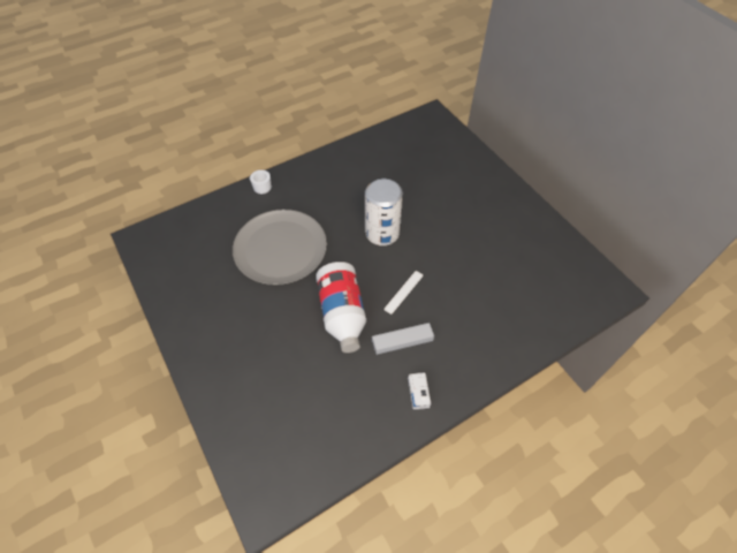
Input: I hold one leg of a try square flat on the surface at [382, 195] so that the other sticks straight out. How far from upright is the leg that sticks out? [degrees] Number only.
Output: 0
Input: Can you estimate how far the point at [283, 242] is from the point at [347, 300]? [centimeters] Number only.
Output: 22.4
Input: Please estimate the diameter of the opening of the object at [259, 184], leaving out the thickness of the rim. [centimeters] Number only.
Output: 2.9
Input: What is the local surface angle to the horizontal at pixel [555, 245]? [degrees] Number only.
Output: 0
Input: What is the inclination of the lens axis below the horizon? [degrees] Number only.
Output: 56
